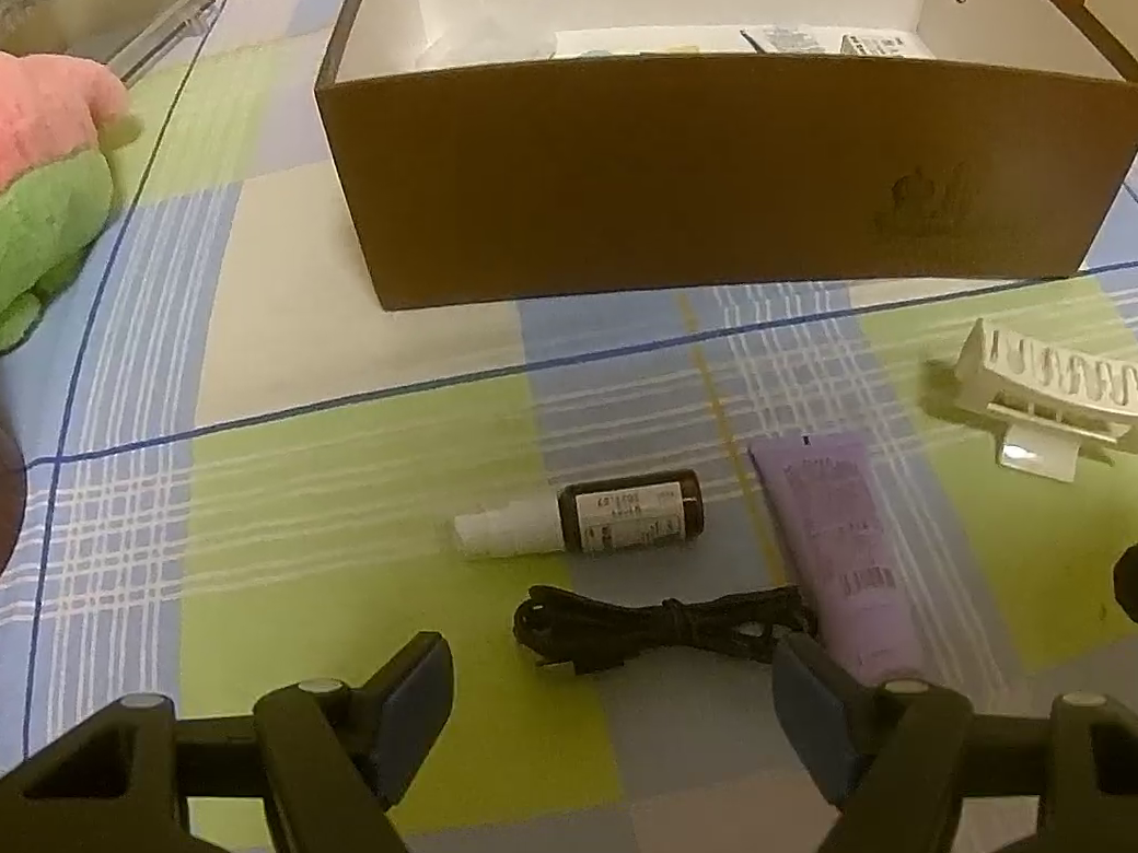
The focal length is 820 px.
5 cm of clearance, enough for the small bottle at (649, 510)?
yes

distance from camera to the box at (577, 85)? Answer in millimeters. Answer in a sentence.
Measured from the camera, the box at (577, 85) is 259 mm away.

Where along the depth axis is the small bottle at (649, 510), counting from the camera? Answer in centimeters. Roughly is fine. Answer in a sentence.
In camera coordinates, the small bottle at (649, 510) has a depth of 27 cm.

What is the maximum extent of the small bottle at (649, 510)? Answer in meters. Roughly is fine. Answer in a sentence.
The longest measurement of the small bottle at (649, 510) is around 0.08 m.

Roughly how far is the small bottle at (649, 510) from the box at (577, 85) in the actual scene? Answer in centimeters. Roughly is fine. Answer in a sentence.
The distance separating the small bottle at (649, 510) and the box at (577, 85) is roughly 15 cm.

